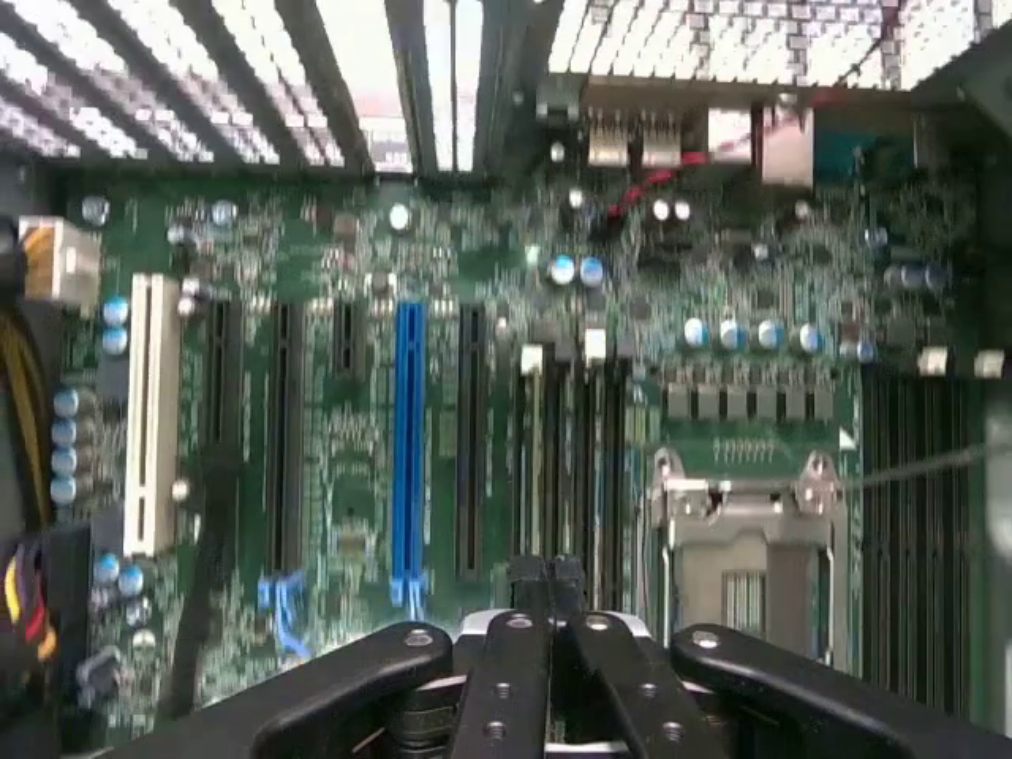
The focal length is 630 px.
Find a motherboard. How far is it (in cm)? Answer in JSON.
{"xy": [345, 396], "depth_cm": 21.0}
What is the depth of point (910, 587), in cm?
21.9
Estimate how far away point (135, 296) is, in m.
0.193
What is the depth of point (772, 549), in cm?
21.5
